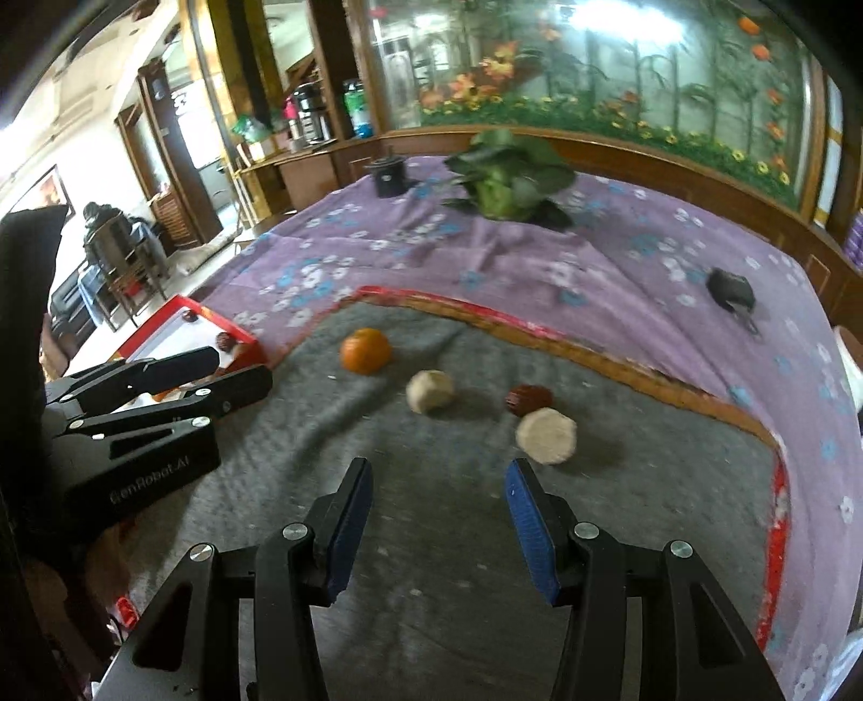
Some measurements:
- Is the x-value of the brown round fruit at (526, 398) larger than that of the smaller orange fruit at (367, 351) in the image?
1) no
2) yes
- 2
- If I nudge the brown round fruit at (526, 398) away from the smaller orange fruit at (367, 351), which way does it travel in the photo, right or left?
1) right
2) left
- 1
